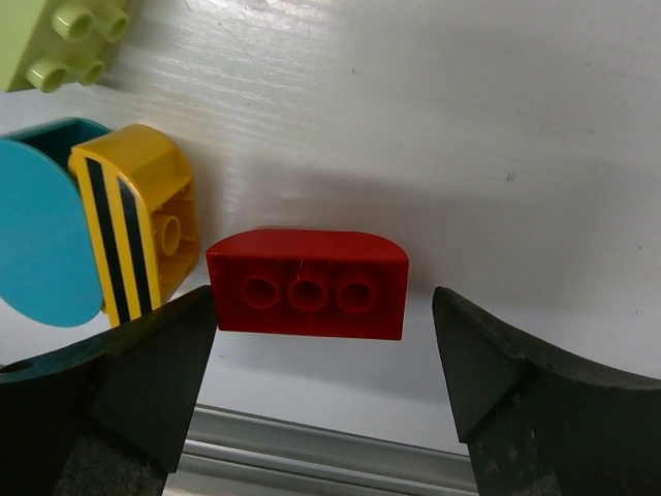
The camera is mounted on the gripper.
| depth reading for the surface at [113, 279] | 12.4 centimeters |
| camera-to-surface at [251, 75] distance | 12.2 centimeters |
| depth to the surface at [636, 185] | 12.8 centimeters |
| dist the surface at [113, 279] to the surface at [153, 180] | 3.4 centimeters |
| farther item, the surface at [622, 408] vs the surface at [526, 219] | the surface at [526, 219] |
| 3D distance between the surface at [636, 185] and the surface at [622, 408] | 10.6 centimeters |
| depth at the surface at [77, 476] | 7.4 centimeters |
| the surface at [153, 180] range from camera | 11.7 centimeters |
